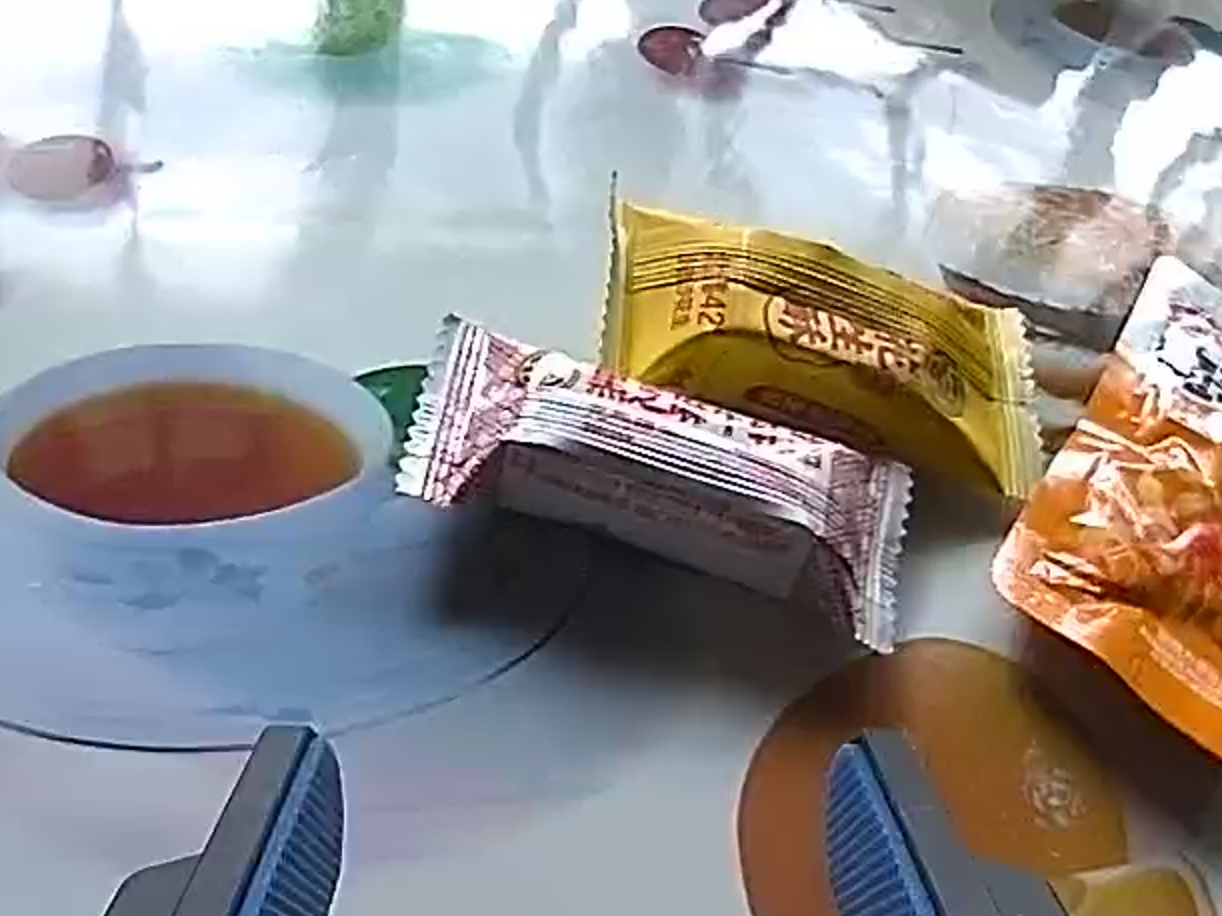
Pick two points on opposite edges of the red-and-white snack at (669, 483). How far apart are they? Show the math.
Real size ~ 7.4 cm
Opposite edges: (420, 401), (897, 558)
Size in pixels = sqrt((897 - 420)**2 + (558 - 401)**2) = 502 px
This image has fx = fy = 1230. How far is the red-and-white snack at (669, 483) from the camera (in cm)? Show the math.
Depth = focal length * real size / size in pixels = 1230 * 7.4 / 502 = 18.1 cm
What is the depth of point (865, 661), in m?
0.176
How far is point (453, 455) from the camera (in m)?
0.170
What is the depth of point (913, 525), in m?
0.192
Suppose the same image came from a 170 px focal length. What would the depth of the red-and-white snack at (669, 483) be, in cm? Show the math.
Depth = focal length * real size / size in pixels = 170 * 7.4 / 502 = 2.5 cm
